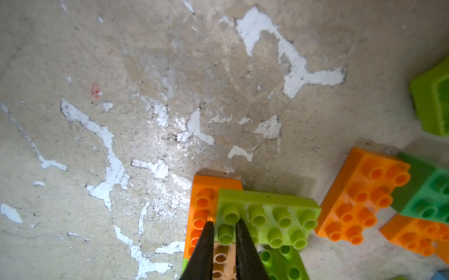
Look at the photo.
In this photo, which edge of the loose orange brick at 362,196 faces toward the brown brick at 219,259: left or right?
left
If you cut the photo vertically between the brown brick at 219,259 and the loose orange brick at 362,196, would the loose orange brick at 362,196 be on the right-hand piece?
yes
